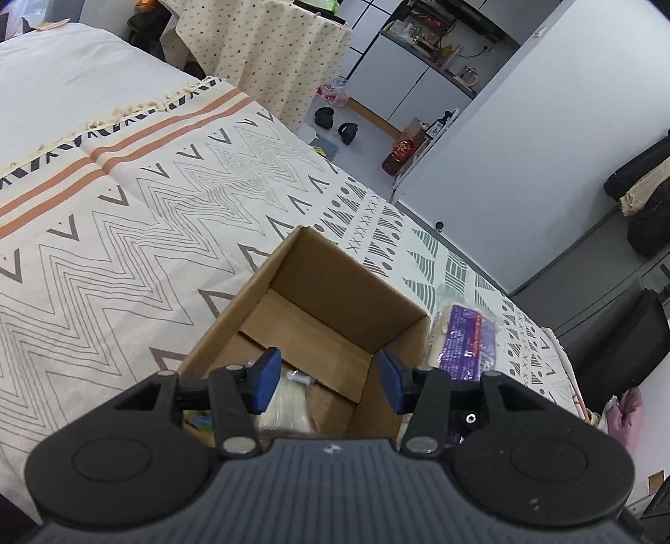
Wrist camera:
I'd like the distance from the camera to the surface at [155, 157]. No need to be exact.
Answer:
15 inches
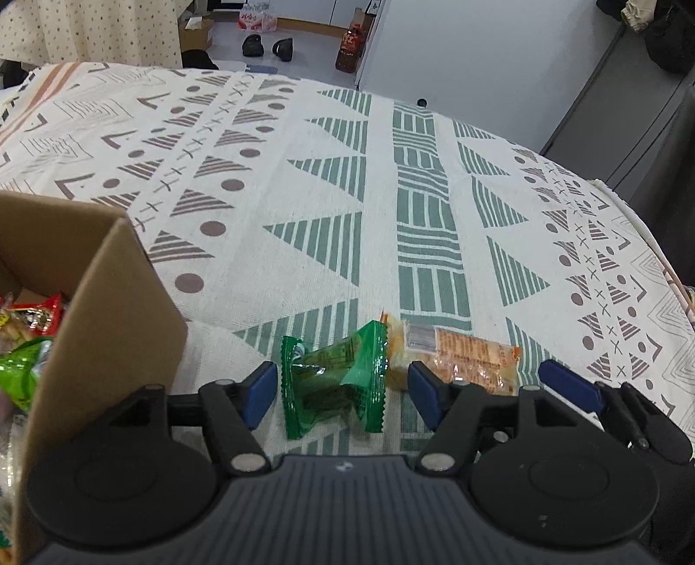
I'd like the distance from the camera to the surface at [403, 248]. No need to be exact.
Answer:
9 inches
